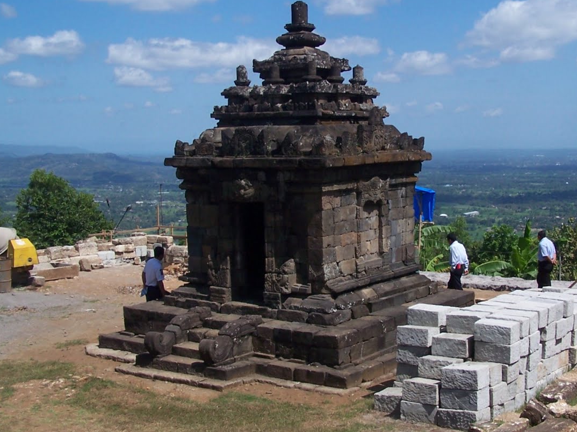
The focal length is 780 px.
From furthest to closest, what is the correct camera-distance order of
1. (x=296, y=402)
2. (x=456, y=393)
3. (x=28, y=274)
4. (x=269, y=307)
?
(x=28, y=274)
(x=269, y=307)
(x=296, y=402)
(x=456, y=393)

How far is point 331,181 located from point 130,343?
179 inches

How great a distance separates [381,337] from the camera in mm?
12101

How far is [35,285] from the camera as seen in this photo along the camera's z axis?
20.7 m

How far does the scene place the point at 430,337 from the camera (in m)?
9.73

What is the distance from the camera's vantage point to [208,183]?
530 inches

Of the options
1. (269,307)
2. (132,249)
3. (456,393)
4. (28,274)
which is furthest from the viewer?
(132,249)

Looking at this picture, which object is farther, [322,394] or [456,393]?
[322,394]

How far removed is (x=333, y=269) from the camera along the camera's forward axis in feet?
40.5

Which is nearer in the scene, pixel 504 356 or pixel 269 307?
pixel 504 356

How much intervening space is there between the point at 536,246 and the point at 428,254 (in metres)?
3.61

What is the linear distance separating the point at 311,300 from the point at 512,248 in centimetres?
1205

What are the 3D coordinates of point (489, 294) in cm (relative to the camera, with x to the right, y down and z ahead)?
(449, 175, 1708)

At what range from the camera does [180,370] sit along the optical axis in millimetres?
12130

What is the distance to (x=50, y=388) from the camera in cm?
1185

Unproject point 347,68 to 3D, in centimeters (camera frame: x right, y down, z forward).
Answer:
(111, -274, 1439)

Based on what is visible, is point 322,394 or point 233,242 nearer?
point 322,394

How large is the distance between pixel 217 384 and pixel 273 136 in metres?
4.10

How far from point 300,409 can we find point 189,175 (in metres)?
5.02

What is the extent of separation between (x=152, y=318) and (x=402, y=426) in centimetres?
584

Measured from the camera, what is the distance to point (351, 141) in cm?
1252

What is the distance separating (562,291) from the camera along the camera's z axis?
1262 centimetres

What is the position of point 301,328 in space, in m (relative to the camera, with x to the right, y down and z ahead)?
(0.20, 1.70, 11.78)
